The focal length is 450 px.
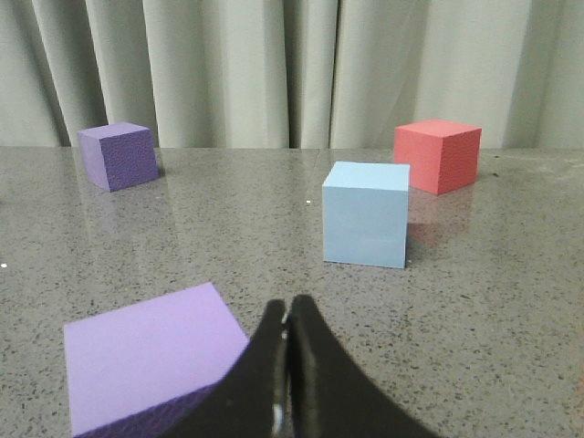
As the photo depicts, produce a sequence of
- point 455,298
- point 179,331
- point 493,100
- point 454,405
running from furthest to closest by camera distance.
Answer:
point 493,100, point 455,298, point 454,405, point 179,331

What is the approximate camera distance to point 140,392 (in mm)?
146

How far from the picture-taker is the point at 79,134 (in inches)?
19.86

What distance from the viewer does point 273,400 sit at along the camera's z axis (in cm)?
7.2

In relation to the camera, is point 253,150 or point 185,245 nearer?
point 185,245

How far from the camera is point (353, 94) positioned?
0.60 m

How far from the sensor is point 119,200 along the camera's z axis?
47.0 cm

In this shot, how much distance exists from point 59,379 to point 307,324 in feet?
0.64

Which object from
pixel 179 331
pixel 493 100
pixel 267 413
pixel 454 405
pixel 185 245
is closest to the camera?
pixel 267 413

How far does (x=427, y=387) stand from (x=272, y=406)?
174 mm

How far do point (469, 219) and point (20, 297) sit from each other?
0.35m

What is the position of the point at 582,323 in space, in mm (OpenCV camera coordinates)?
(168, 66, 259)

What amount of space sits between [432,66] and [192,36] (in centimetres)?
32.9

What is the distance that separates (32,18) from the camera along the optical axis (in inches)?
25.47

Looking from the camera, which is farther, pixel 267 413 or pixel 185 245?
pixel 185 245

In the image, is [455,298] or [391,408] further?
[455,298]

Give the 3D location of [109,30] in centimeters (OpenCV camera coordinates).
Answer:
(-25.1, -24.9, 63.4)

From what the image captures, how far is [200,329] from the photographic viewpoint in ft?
0.57

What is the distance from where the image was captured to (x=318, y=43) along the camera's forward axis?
1.894 feet

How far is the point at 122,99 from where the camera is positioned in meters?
0.67

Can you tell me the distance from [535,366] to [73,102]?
0.67 meters

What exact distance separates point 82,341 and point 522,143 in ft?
1.99

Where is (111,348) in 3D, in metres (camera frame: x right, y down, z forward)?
(-0.065, 0.051, 0.166)
